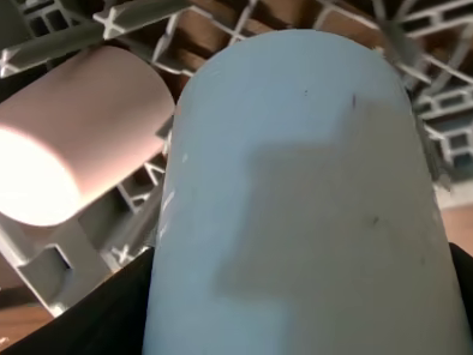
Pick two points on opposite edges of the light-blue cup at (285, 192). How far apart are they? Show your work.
True size: about 6.1 cm
Edge pixels: (163, 192), (433, 192)
Size in the image = 433 - 163 = 270 px
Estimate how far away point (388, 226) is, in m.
0.07
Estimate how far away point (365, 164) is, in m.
0.08
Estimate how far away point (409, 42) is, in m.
0.17
